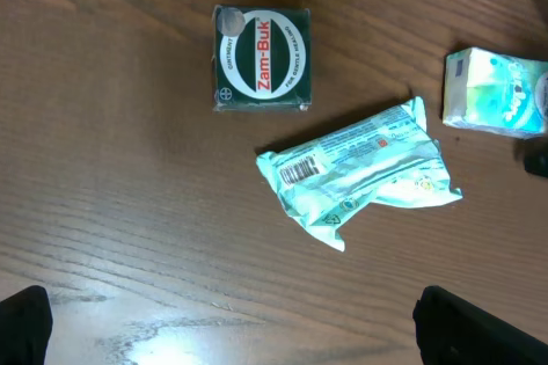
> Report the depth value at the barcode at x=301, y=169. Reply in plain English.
The distance between the lens and the barcode at x=301, y=169 is 24.4 cm.
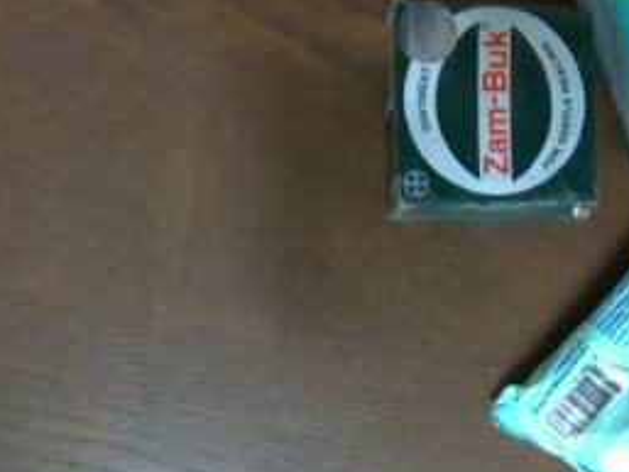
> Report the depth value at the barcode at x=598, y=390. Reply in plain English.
The distance between the lens and the barcode at x=598, y=390 is 24.4 cm.
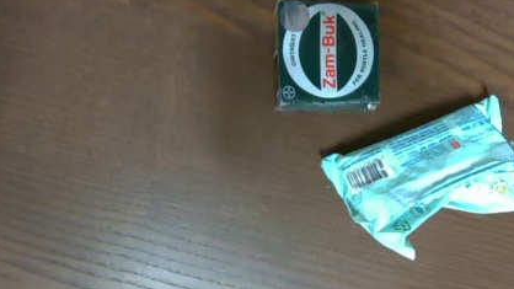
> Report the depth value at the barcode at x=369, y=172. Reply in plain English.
The distance between the lens and the barcode at x=369, y=172 is 24.4 cm.
